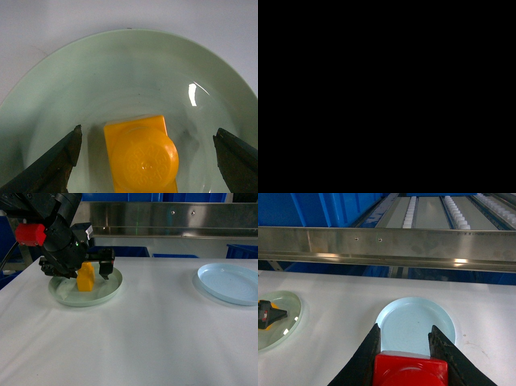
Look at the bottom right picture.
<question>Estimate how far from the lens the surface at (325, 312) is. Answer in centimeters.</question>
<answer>44.0cm</answer>
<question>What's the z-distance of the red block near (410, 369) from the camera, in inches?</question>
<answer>2.6in</answer>
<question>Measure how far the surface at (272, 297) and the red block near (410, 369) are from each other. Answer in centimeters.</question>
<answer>54.6cm</answer>
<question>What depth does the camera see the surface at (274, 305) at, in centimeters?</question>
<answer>44.7cm</answer>
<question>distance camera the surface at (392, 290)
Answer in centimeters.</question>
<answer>48.3cm</answer>
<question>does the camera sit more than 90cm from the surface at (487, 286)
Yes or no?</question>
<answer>No</answer>
